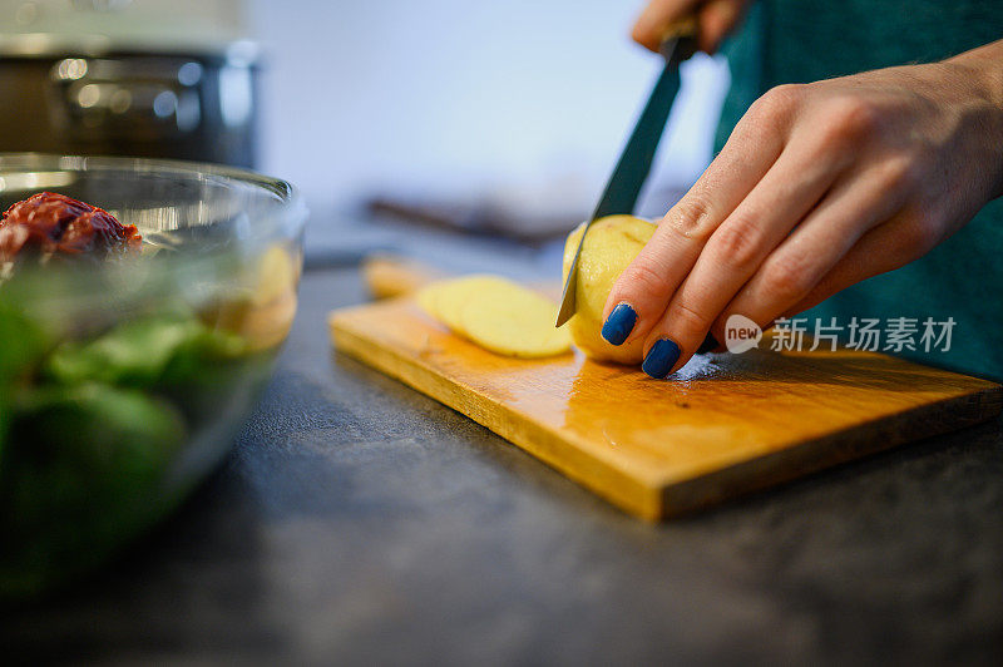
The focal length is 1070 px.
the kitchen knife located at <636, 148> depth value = 47.7 centimetres
